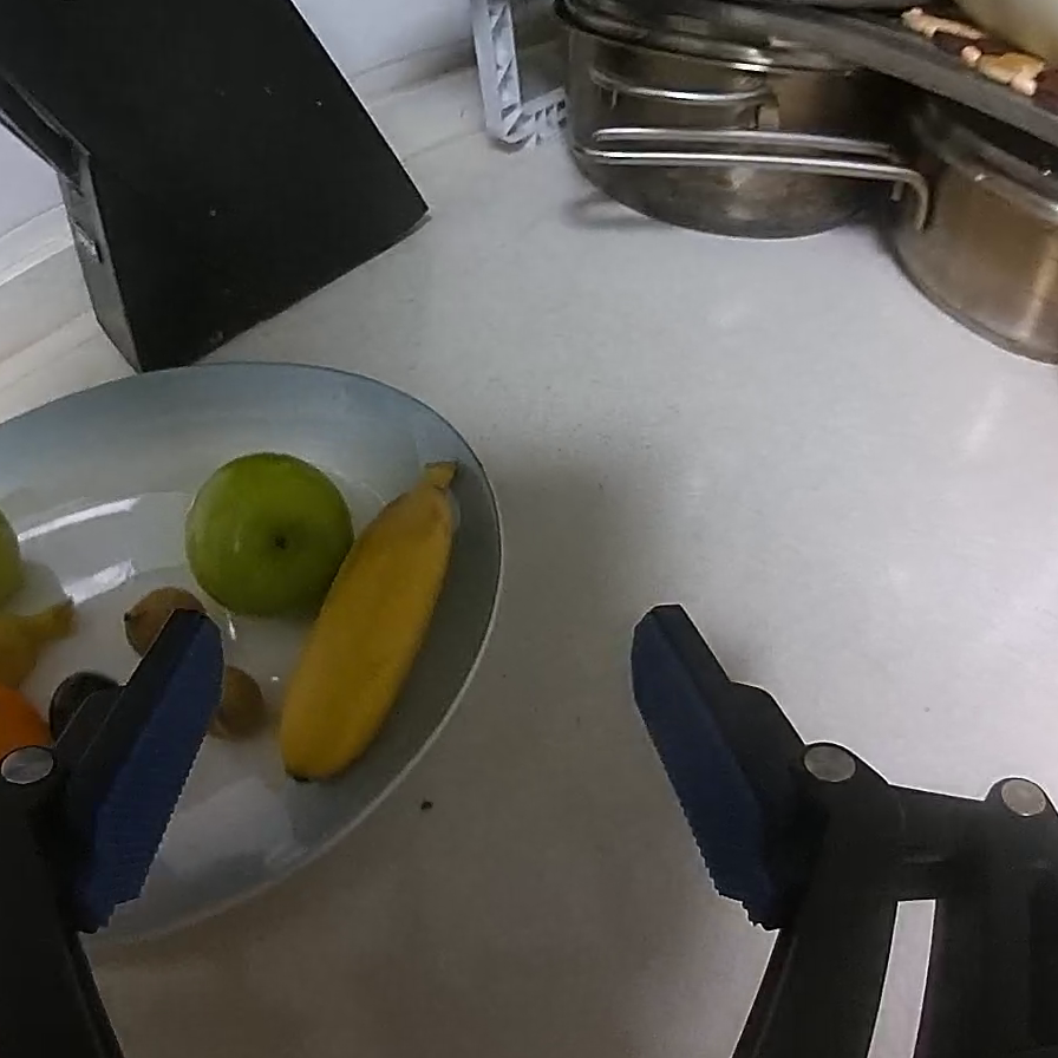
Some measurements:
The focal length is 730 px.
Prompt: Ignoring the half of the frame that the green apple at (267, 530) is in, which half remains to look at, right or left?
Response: right

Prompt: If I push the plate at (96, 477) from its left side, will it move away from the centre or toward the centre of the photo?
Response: toward the centre

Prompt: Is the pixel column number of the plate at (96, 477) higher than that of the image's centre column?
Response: no

